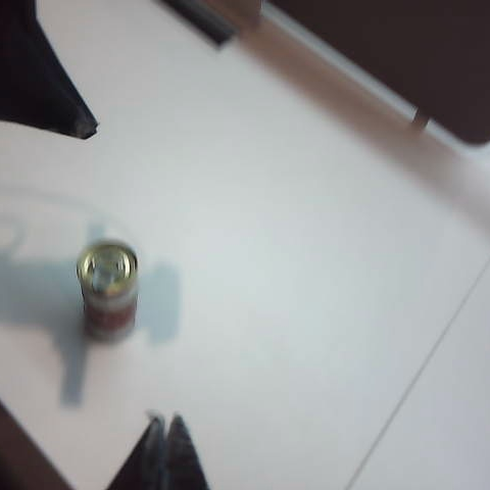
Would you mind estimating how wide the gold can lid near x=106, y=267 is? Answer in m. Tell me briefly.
The real width of the gold can lid near x=106, y=267 is roughly 0.050 m.
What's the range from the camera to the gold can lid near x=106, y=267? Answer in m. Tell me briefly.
The depth of the gold can lid near x=106, y=267 is 0.404 m.
